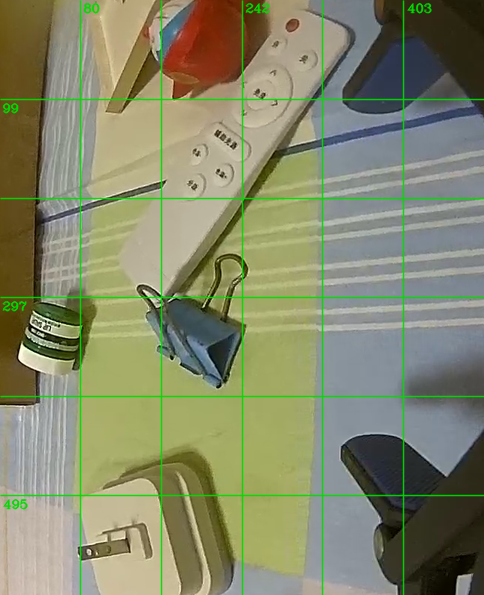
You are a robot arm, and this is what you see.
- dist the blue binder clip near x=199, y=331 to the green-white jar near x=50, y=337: 9.4 centimeters
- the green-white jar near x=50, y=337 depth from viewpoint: 27.7 centimeters
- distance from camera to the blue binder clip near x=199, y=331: 23.0 centimeters
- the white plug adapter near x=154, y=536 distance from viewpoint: 21.2 centimeters
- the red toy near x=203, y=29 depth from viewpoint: 21.5 centimeters
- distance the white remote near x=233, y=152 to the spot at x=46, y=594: 27.6 centimeters
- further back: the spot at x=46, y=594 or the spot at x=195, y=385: the spot at x=46, y=594
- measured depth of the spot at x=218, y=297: 24.3 centimeters
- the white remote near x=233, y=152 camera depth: 22.6 centimeters
